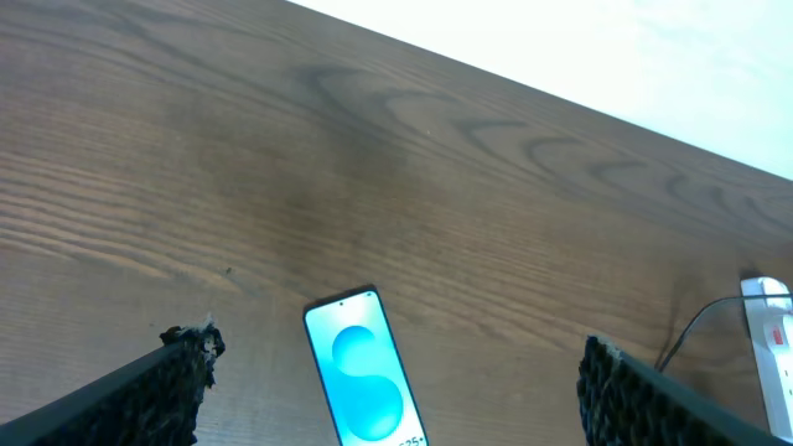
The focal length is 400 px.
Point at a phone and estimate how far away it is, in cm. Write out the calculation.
Location: (373, 408)
Edge pixels: (323, 389), (401, 363)
Size in the image = sqrt((401 - 323)^2 + (389 - 363)^2) = 82 px
Real size ≈ 7.5 cm
Distance = focal length * real size / size in the image = 400 * 7.5 / 82 = 36.6 cm
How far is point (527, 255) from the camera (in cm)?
47.6
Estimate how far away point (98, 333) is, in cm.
32.7
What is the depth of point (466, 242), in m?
0.457
